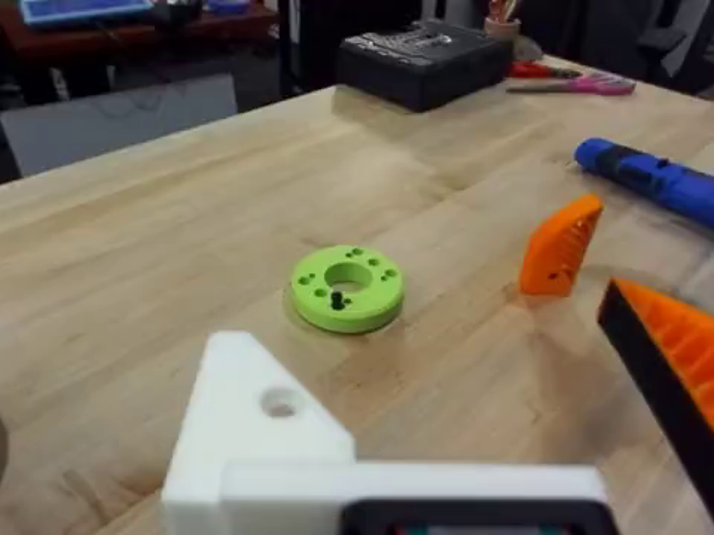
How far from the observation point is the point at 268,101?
2.93 metres

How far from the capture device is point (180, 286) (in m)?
0.44

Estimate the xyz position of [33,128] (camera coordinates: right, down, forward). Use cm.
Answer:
(-81.7, -35.1, 136.5)

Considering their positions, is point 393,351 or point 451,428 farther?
point 393,351

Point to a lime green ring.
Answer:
(345, 286)

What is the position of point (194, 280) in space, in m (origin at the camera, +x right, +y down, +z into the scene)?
(-0.134, 0.010, 0.446)

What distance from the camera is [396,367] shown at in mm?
381

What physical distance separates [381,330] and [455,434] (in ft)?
0.33

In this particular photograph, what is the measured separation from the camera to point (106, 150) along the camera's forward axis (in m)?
1.48

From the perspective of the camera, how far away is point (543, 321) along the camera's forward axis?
0.43m

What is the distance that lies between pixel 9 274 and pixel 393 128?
461 millimetres

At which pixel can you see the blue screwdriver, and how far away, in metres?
[679,187], 0.546 metres

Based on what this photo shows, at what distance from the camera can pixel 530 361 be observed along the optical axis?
392mm

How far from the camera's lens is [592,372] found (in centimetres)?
38.7

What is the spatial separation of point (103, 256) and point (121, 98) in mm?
1146

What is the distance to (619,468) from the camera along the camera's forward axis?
1.070 feet

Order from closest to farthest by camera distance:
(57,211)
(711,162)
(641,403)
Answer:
(641,403) < (57,211) < (711,162)

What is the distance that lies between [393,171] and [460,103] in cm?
23.9

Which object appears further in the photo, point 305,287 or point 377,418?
point 305,287

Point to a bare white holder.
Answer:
(253, 431)
